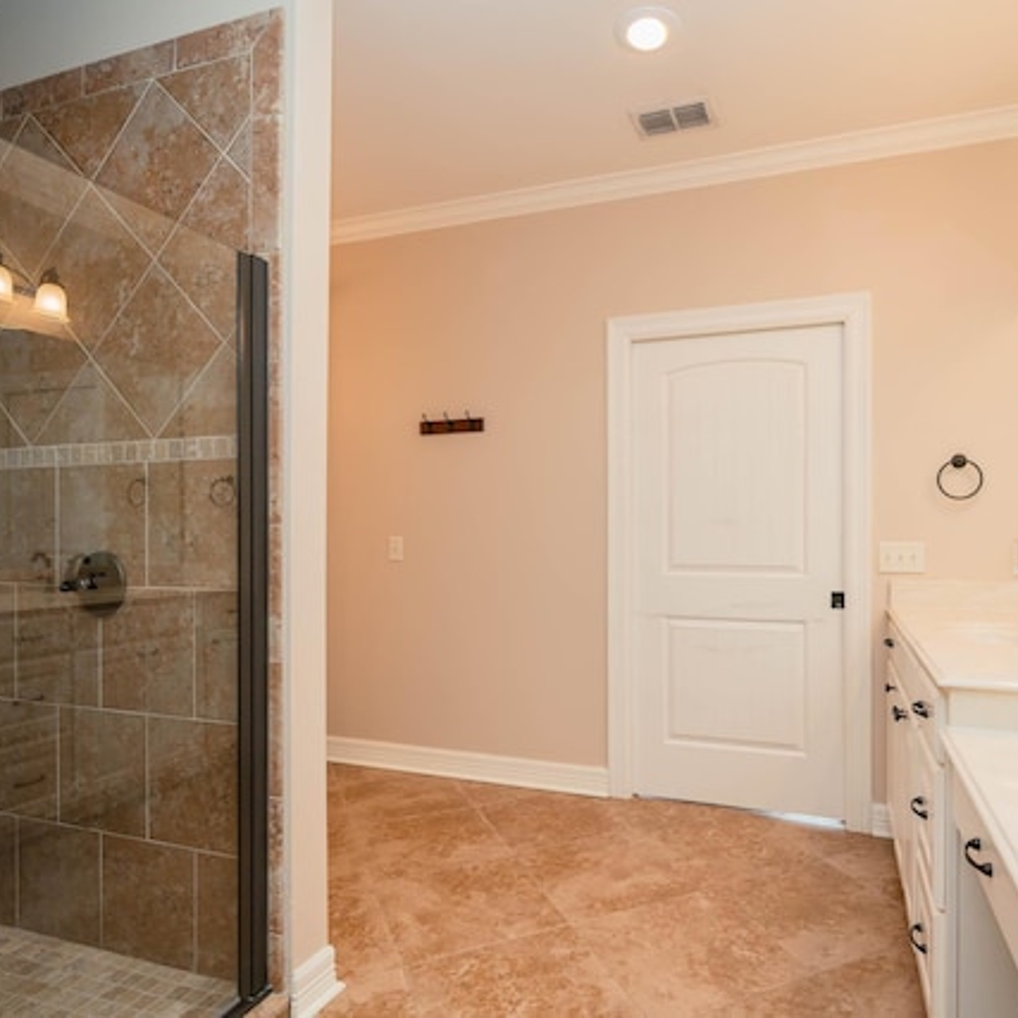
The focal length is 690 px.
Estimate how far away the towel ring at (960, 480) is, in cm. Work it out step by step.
Edge pixels: (934, 478), (985, 478)
Actual size ≈ 19.1 cm
Size in pixels = 985 − 934 = 51 px
Depth = focal length × actual size ÷ size in pixels = 690 × 19.1 ÷ 51 = 258.4 cm
